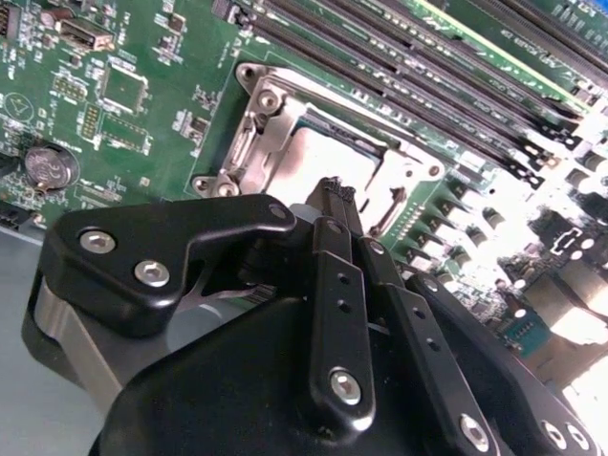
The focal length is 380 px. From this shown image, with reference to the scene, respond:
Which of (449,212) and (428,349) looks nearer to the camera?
(428,349)

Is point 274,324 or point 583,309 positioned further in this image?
point 583,309

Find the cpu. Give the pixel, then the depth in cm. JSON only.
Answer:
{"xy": [327, 157], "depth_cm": 16.4}

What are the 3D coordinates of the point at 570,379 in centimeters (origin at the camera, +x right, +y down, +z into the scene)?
(14.0, 7.9, 19.8)

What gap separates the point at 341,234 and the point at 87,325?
2.94 inches

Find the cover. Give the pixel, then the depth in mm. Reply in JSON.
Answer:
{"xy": [269, 122], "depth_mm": 159}

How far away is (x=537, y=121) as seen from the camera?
0.529 ft

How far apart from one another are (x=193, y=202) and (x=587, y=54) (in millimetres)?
157

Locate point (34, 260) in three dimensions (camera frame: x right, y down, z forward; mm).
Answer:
(-131, 16, 181)

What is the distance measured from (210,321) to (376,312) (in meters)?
0.129

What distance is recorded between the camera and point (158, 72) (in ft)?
0.512

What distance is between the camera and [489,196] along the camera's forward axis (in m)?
0.184

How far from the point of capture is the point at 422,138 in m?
0.168

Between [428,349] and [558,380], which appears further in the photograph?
[558,380]

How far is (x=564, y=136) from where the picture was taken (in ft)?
0.503

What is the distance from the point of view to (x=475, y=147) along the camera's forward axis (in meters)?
0.169

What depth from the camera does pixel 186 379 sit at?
0.061 meters

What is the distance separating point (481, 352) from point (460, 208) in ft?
0.318

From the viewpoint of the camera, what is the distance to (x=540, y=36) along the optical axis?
0.142 metres
